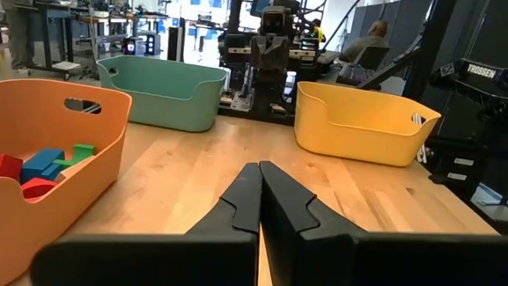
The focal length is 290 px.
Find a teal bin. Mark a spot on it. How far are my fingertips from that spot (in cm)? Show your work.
Where the fingertips would meet: at (256, 180), depth ~ 11.0 cm
Teal bin: at (173, 88), depth ~ 74.5 cm
Ahead = object depth - fingertip depth = 74.5 - 11.0 = 63.5 cm
Right of the fingertips ~ -15.7 cm
Down from the fingertips ~ -13.0 cm
Straight-line distance = sqrt(ahead**2 + right**2 + down**2) = sqrt(63.5**2 + (-15.7)**2 + (-13.0)**2) = 66.7 cm
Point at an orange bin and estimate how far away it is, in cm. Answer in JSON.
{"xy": [10, 118], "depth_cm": 40.0}
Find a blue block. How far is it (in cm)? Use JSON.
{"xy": [40, 161], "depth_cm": 37.4}
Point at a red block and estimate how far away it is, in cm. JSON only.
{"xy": [37, 187], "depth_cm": 32.3}
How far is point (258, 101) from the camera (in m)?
0.748
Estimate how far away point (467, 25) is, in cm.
250.6
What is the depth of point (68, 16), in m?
3.938
